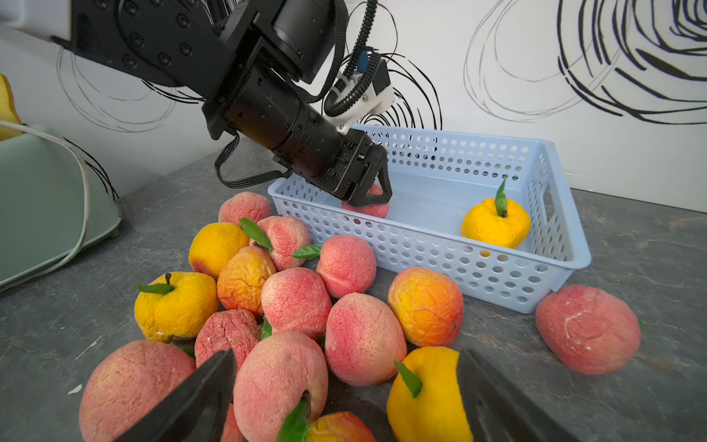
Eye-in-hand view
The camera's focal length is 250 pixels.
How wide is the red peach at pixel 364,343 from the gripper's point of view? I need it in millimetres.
64 millimeters
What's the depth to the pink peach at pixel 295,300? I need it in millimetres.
218 millimeters
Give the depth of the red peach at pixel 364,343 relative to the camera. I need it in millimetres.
183 millimeters
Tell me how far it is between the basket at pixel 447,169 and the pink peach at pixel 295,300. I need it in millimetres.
356 millimeters
